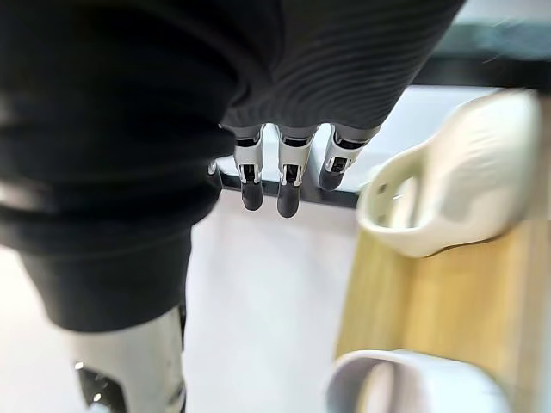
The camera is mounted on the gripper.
Is the spot at <265, 107> set back farther from the camera than the spot at <300, 311>?
(1) No
(2) Yes

1

The spot at <115, 200> — depth?
(1) 5 centimeters
(2) 8 centimeters

1

Is the camera closer to the spot at <52, 114> than to the spot at <467, 188>?
(1) No
(2) Yes

2

camera to the spot at <529, 268> distance pls
(1) 5 centimeters
(2) 14 centimeters
(3) 8 centimeters

2

